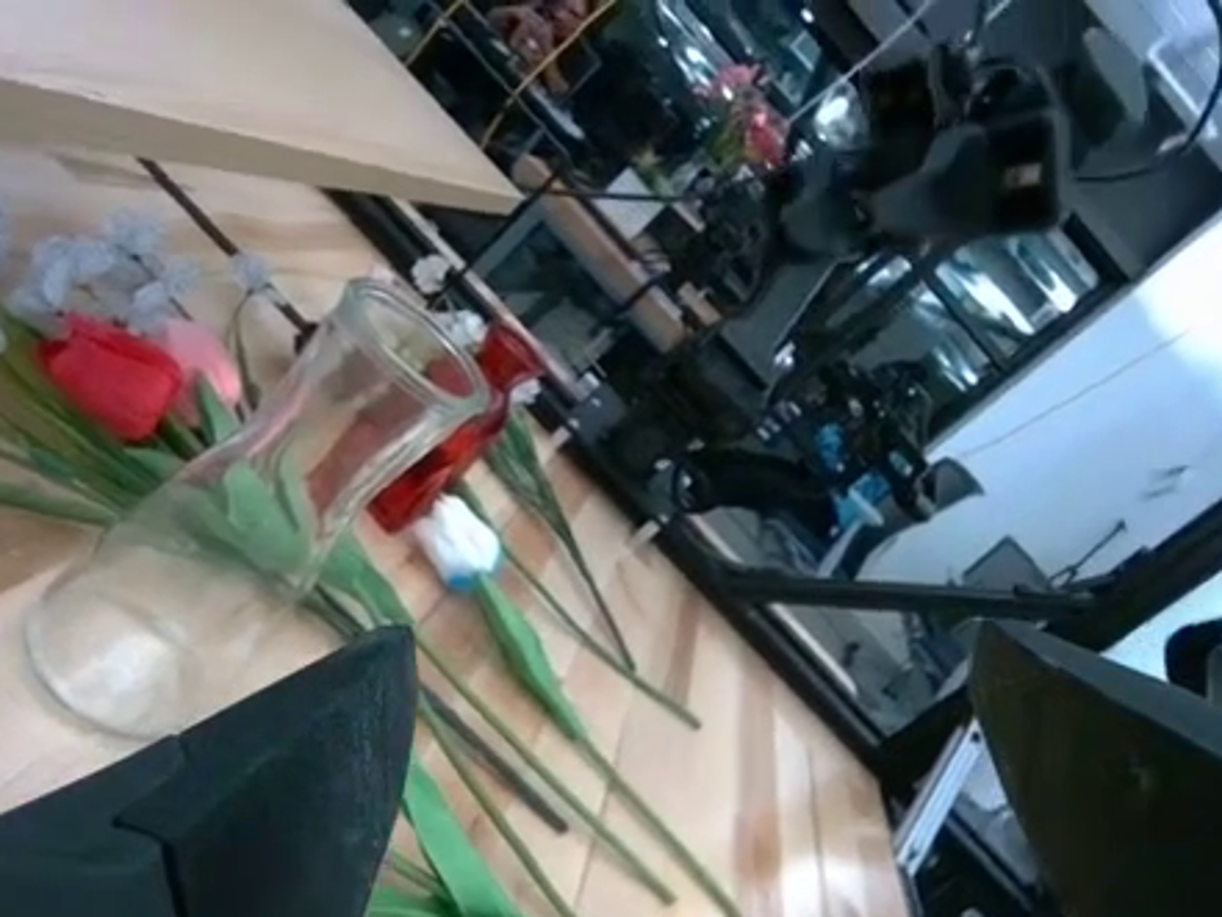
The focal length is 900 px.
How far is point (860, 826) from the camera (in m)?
0.687
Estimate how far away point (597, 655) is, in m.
0.536
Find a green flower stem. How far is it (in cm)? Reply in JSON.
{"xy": [439, 732], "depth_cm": 34.7}
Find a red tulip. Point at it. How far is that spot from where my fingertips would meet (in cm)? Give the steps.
Where the fingertips would meet: pixel (704, 664), depth ≈ 11.0 cm
Red tulip: pixel (112, 372), depth ≈ 31.2 cm
Ahead = object depth − fingertip depth = 31.2 − 11.0 = 20.2 cm
Right of the fingertips ≈ -18.8 cm
Down from the fingertips ≈ -6.6 cm
Distance = √(ahead² + right² + down²) = √(20.2² + (-18.8)² + (-6.6)²) = 28.4 cm
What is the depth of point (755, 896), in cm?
48.1
